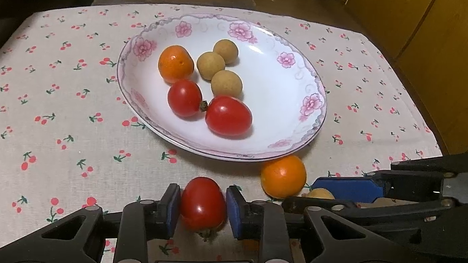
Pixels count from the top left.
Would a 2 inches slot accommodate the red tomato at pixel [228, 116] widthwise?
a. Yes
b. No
a
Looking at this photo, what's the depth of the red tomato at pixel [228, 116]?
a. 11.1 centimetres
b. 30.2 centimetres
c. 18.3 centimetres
c
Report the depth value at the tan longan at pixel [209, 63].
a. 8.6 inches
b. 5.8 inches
a
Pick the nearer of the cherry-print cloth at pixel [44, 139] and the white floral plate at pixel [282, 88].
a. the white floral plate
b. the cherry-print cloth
b
